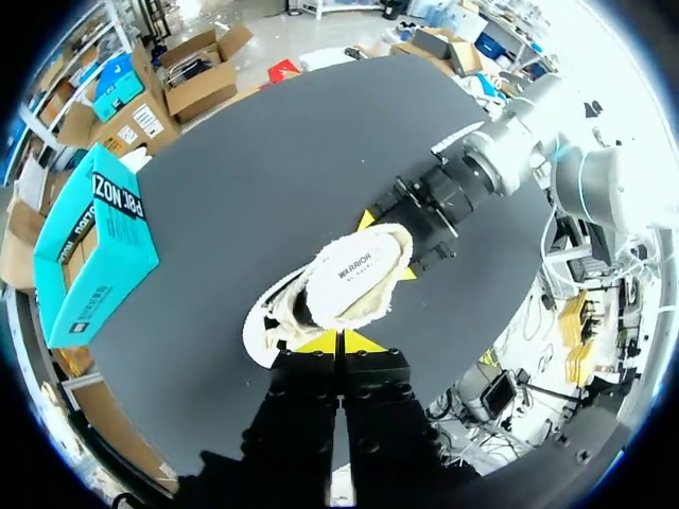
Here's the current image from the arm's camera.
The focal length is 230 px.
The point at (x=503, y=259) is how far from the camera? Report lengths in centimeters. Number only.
36.1
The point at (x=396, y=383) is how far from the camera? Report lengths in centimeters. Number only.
7.7
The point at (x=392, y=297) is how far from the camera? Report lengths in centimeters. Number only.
32.4
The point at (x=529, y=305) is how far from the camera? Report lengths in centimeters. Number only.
122.0
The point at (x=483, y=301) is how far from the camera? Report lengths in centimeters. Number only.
34.0
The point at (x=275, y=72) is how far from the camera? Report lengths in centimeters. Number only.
104.3
